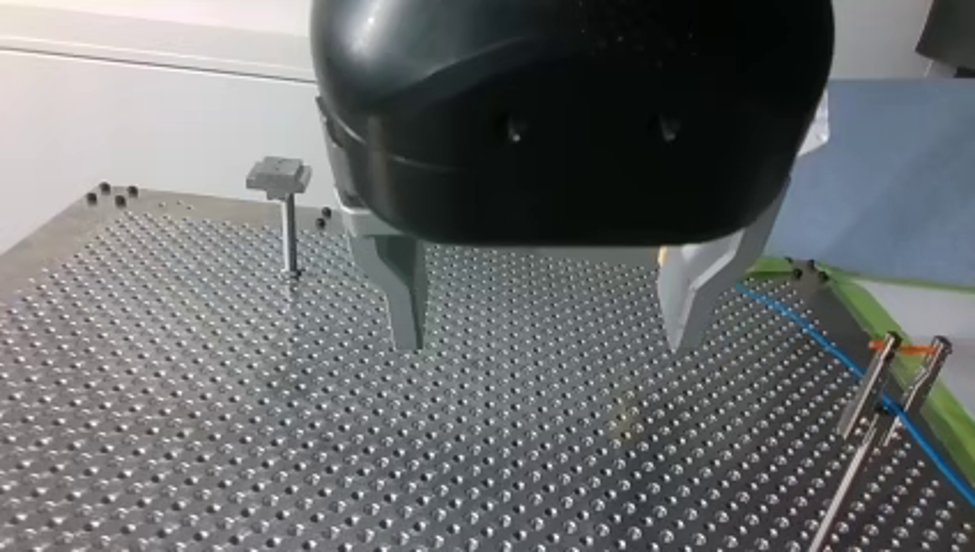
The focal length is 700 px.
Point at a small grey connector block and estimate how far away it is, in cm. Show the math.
Position in the image: (279, 178)
Edges: (249, 175), (306, 181)
Size in pixels = √((306 − 249)² + (181 − 175)²) = 57 px
Real size ≈ 4.4 cm
Distance = focal length × real size ÷ size in pixels = 700 × 4.4 ÷ 57 = 54.0 cm
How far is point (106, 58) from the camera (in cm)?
114.4
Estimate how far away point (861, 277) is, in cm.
81.3
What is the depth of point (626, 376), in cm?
57.4
